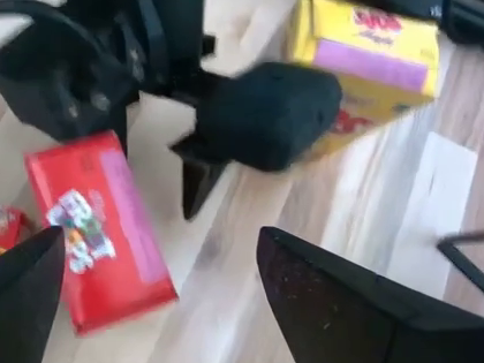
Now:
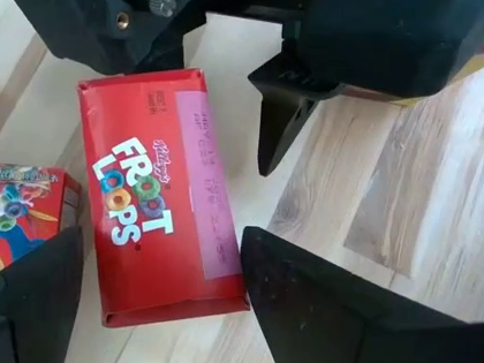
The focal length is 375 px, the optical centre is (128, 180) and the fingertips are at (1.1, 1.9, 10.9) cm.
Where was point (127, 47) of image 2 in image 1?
[77, 127]
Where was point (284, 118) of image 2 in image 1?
[197, 177]
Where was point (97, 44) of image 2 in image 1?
[56, 125]
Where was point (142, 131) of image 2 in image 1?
[80, 185]
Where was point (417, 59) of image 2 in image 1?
[268, 149]
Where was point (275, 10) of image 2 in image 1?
[191, 97]
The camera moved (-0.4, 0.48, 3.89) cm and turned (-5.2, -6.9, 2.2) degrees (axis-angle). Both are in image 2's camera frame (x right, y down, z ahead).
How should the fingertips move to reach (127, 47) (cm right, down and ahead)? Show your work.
Match in image 1: (77, 127)
Lens distortion: small
Corrected for the turn = (77, 127) rotated by (5.2, 6.9, -2.2) degrees = (119, 94)
Shift in y = 94 − 47 = 47 px
Pixels from centre = 94 − 180 = -86 px
Depth = (focal length × move down − pixels from centre × move ahead) / shift = (375 × 0.48 − (-86) × 3.89) / 47 = (180 − (-334.54)) / 47 = 514.54 / 47 = 10.9 cm
Right of the camera = (x − centre x) × depth / focal length = (127 − 128) × 10.9 / 375 = 0.0 cm
Down from the camera = (y − centre y) × depth / focal length = (47 − 180) × 10.9 / 375 = -3.9 cm
Offset = (right, down, depth) − fingertips = (0.0, -3.9, 10.9) − (1.1, 1.9, 10.9) = (-1.1, -5.8, 0.0) cm
Between the fingers? no
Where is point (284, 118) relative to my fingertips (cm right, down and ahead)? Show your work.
Match in image 1: (197, 177)
Lens distortion: small
Corrected for the turn = (197, 177) rotated by (5.2, 6.9, -2.2) degrees = (245, 139)
Shift in x = 245 − 284 = -39 px
Pixels from centre = 245 − 128 = 117 px
Depth = (focal length × move right − pixels from centre × move ahead) / shift = (375 × (-0.4) − 117 × 3.89) / (-39) = (-150 − 455.13) / (-39) = -605.13 / (-39) = 15.5 cm
Right of the camera = (x − centre x) × depth / focal length = (284 − 128) × 15.5 / 375 = 6.4 cm
Down from the camera = (y − centre y) × depth / focal length = (118 − 180) × 15.5 / 375 = -2.6 cm
Offset = (right, down, depth) − fingertips = (6.4, -2.6, 15.5) − (1.1, 1.9, 10.9) = (5.3, -4.5, 4.6) cm
Between the fingers? no
